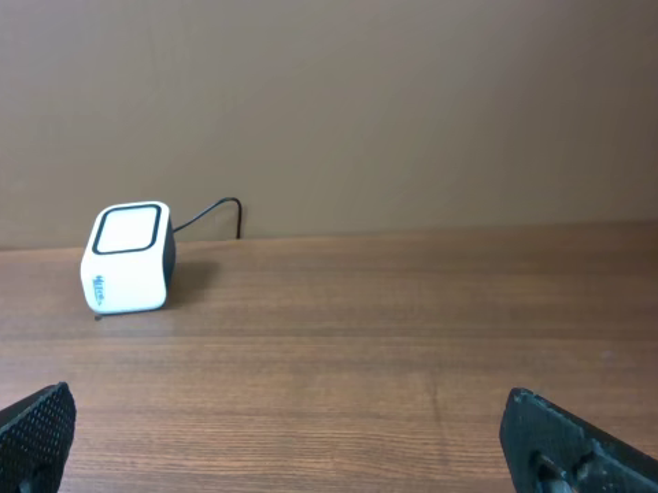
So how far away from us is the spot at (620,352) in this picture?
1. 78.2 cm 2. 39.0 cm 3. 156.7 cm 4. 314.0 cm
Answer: 2
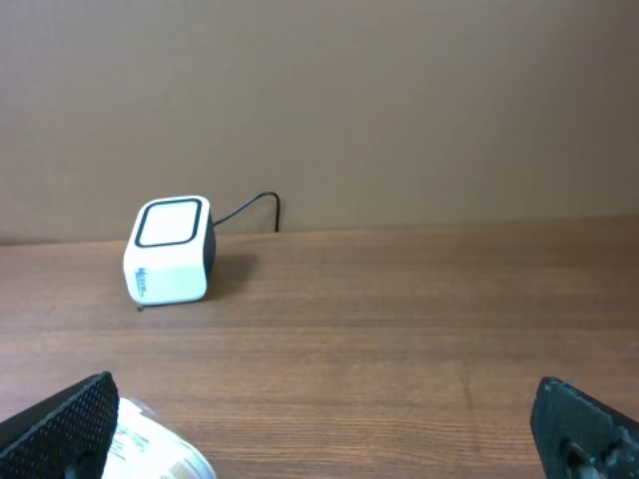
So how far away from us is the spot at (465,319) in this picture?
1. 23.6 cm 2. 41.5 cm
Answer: 2
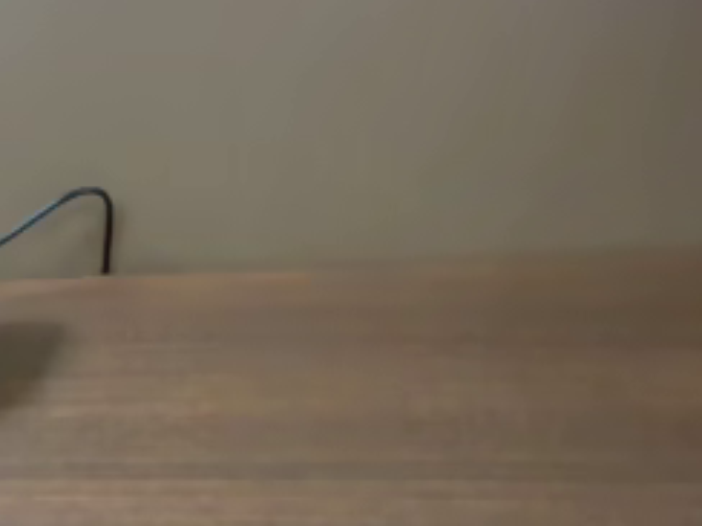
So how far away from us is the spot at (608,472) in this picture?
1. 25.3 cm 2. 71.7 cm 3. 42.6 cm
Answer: 3
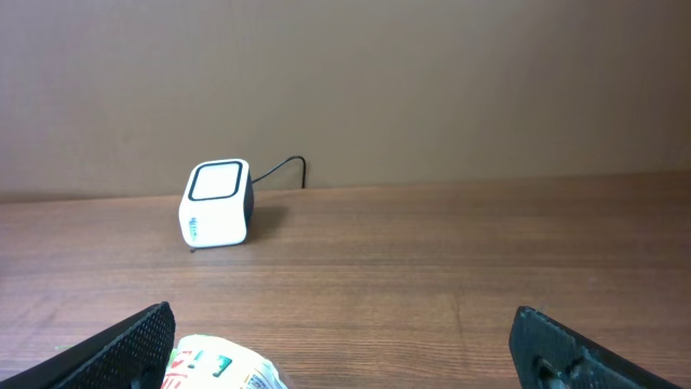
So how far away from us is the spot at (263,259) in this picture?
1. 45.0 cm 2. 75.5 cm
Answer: 1
